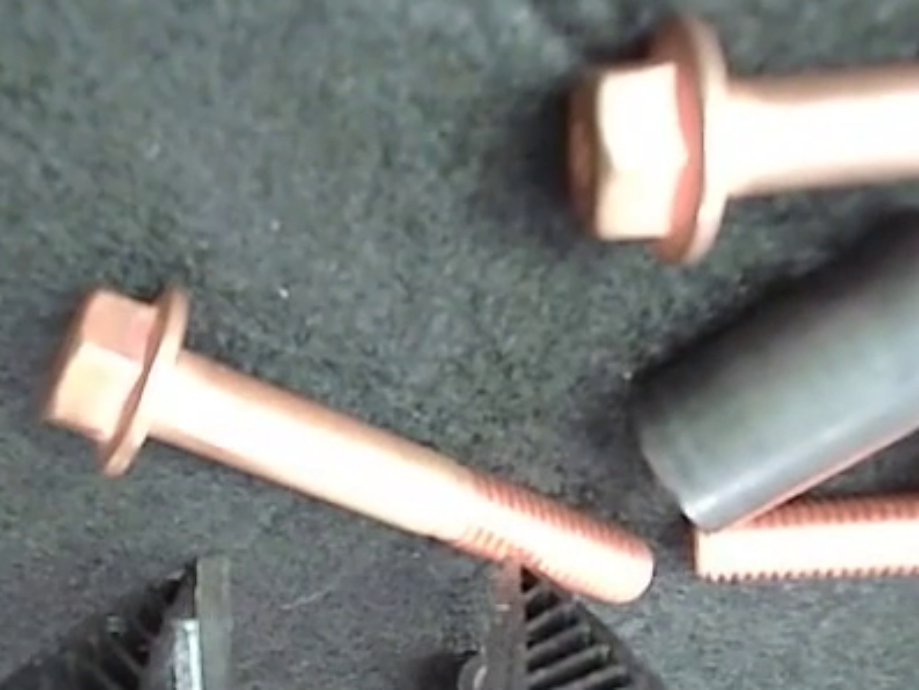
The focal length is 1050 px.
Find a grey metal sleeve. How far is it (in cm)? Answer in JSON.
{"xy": [899, 332], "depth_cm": 9.0}
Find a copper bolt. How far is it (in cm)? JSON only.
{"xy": [128, 383], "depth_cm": 10.2}
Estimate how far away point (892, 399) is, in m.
0.09
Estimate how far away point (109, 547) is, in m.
0.13
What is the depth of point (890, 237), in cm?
9.2
